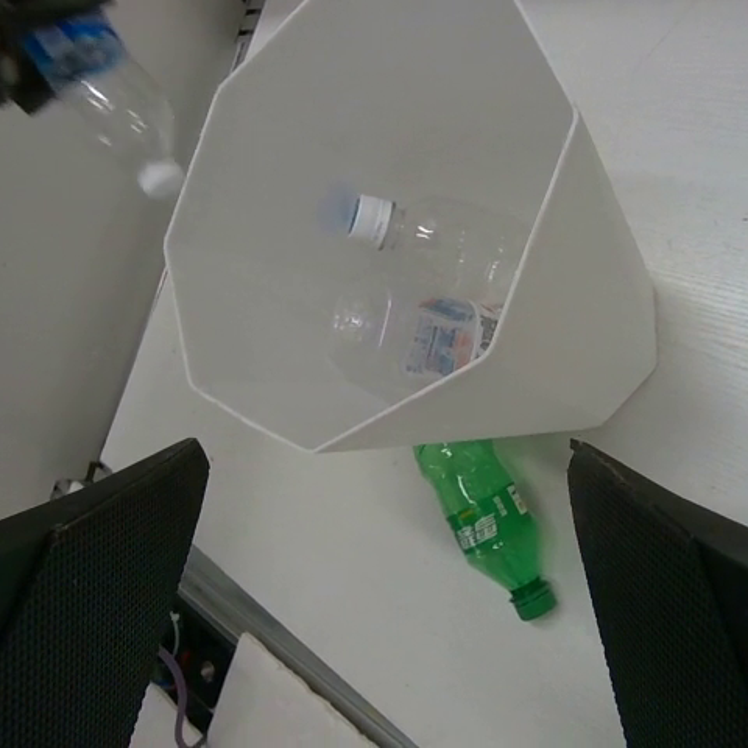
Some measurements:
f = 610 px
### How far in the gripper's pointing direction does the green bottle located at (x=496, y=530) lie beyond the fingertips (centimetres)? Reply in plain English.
Depth-wise, along the approach, the green bottle located at (x=496, y=530) lies in front of the fingers by 11.6 centimetres.

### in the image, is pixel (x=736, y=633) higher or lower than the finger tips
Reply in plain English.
Pixel (x=736, y=633) is lower in the image.

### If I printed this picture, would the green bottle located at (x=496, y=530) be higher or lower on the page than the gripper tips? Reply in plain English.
In the picture, the green bottle located at (x=496, y=530) appears lower than the gripper tips.

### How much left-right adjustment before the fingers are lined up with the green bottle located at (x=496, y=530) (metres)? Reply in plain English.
I need to move sideways to line up with the green bottle located at (x=496, y=530), and the move is 0.067 metres to the right.

